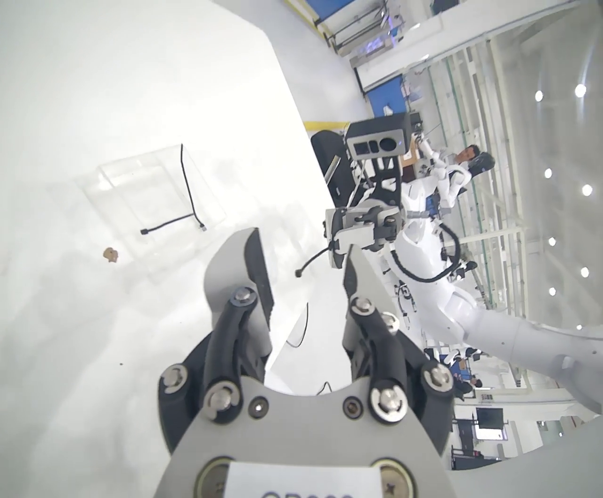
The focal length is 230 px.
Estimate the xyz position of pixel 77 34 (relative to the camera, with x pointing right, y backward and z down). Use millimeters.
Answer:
(-235, -197, -219)

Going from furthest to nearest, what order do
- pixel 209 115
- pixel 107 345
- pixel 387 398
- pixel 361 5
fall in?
pixel 361 5 > pixel 209 115 > pixel 107 345 > pixel 387 398

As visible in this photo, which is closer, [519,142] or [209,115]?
[209,115]

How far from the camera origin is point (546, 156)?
393.1 centimetres

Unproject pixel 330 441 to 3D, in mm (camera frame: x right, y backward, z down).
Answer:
(6, -52, 46)

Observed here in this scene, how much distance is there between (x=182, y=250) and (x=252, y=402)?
0.791 feet

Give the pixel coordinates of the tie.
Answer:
(313, 259)

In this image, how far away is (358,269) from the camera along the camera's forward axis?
0.11 meters

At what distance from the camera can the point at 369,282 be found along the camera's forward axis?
0.10 meters

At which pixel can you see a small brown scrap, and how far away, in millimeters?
(110, 255), 198 millimeters

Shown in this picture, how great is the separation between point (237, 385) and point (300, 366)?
1.65 m

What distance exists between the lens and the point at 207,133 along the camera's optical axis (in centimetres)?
32.7

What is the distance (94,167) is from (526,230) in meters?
6.78

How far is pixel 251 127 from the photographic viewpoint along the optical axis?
1.393 feet

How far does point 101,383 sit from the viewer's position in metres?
0.17

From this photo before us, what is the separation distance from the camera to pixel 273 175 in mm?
460

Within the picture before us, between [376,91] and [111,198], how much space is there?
6037mm

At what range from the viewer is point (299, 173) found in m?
0.56

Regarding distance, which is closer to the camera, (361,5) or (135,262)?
(135,262)
